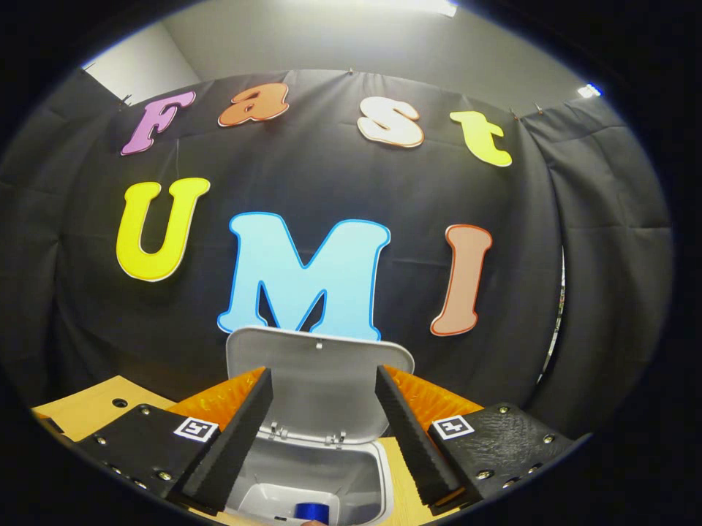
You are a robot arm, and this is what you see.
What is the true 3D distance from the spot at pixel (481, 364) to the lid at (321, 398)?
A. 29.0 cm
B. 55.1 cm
B.
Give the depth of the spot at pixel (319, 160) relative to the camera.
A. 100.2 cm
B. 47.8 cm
B.
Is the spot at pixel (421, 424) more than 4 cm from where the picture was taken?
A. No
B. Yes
B.
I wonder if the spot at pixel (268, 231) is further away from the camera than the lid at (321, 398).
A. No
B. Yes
B.
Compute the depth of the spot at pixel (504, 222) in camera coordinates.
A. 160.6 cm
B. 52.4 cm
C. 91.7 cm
B.
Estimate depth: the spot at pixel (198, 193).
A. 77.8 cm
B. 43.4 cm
B.
